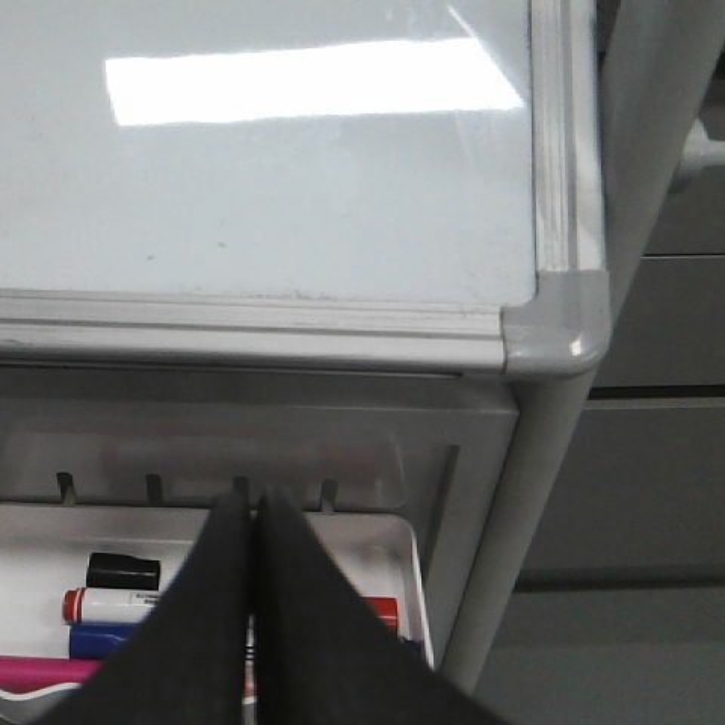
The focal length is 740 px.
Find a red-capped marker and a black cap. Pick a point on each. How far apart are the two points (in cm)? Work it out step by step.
Red-capped marker: at (111, 607), depth: about 32.5 cm
Black cap: at (123, 571), depth: about 33.8 cm
Offset in the image plane: about 1.2 cm
Depth offset = 33.8 - 32.5 = 1.3 cm
Total distance = sqrt(offset in the image plane^2 + depth offset^2) = sqrt(1.2^2 + 1.3^2) = 1.8 cm
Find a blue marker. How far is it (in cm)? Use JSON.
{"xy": [95, 638], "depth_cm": 31.6}
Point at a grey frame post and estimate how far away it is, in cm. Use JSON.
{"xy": [524, 497], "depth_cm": 32.1}
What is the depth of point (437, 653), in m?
0.43
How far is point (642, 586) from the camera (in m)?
1.15
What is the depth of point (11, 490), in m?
0.36
